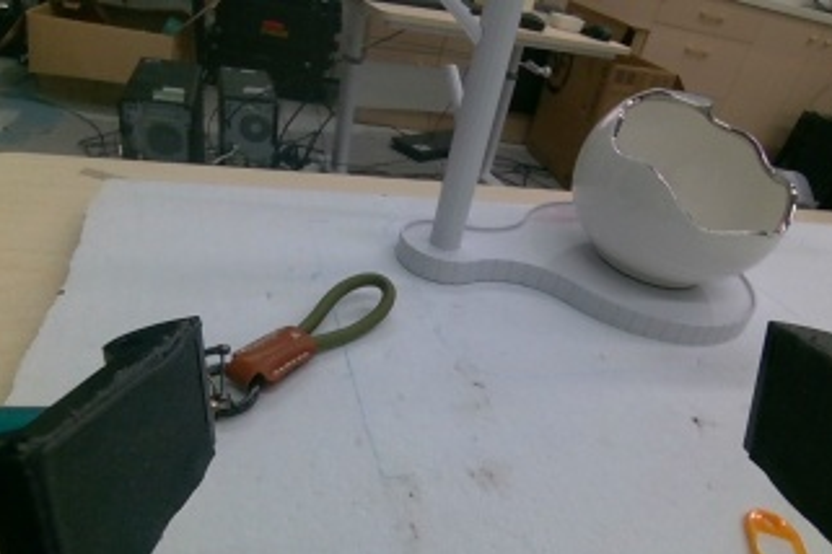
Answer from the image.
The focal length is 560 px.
<question>How far is the orange tag at (283,350) from me, looking through this camera (cm)?</question>
<answer>I'd say 25.0 cm.</answer>
<question>I'm about to grab the orange tag at (283,350). How wide is it (cm)?</question>
<answer>Maybe 2.1 cm.</answer>
<question>Please, the length of the orange tag at (283,350) (cm)?</question>
<answer>I'd guess 4.2 cm.</answer>
